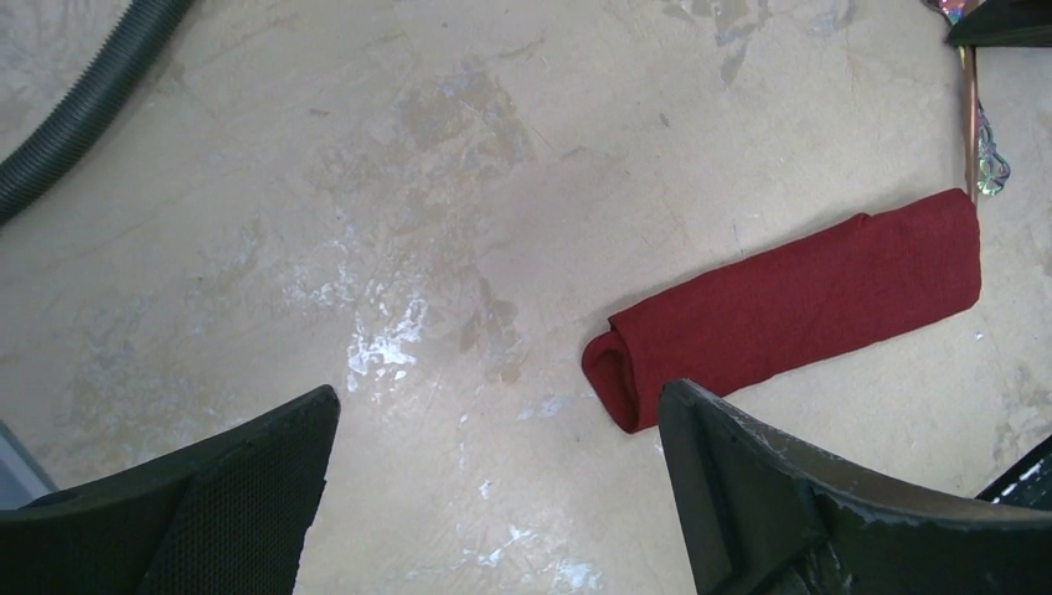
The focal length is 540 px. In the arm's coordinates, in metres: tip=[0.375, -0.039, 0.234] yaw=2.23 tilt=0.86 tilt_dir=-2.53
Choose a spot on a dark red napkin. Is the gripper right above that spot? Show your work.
Dark red napkin: at (875, 278)
Spot straight below the gripper: (502, 348)
Offset right in the image ≈ 0.255 m
Offset up in the image ≈ 0.049 m
Image right, in the arm's axes = (cos(yaw), sin(yaw)) = (cos(2.23), sin(2.23)) = (-0.612, 0.790)
Image up, in the arm's axes = (-sin(yaw), cos(yaw)) = (-0.790, -0.612)
Move = offset right × image right + offset up × image up = 0.255 × (-0.612, 0.790) + 0.049 × (-0.790, -0.612) = (-0.195, 0.171) m
Goal = tip + move = (0.375, -0.039) + (-0.195, 0.171) = (0.180, 0.132) m
Distance to move = √((-0.195)² + 0.171²) = 0.259 m
Lined up (within 0.02 m)? 0.259 ≥ 0.02, so no
